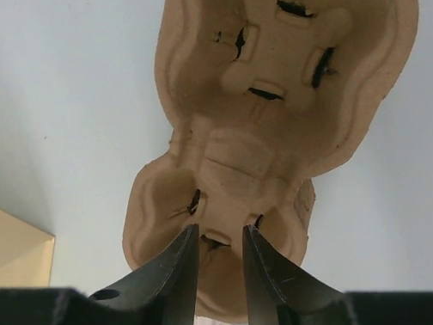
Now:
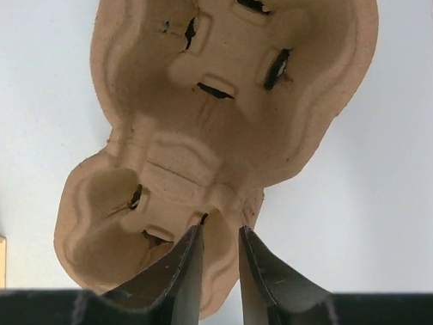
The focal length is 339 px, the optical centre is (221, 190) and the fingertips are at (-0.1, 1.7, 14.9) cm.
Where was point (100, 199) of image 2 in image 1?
[162, 200]
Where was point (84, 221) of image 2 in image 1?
[149, 221]
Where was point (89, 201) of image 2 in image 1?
[153, 201]
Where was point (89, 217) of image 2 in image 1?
[153, 217]
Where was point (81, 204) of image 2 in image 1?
[146, 203]
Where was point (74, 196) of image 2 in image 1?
[140, 196]
